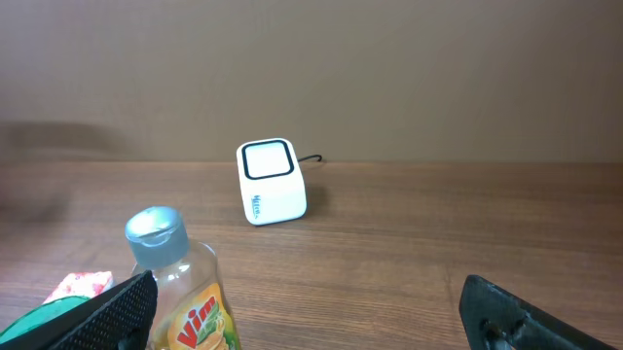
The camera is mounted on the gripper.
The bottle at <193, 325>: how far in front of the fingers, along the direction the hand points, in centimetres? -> Approximately 6.3 centimetres
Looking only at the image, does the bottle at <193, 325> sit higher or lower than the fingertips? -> Lower
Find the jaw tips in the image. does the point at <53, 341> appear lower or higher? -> Lower
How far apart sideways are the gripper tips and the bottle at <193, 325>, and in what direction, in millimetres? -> Left: 70 millimetres
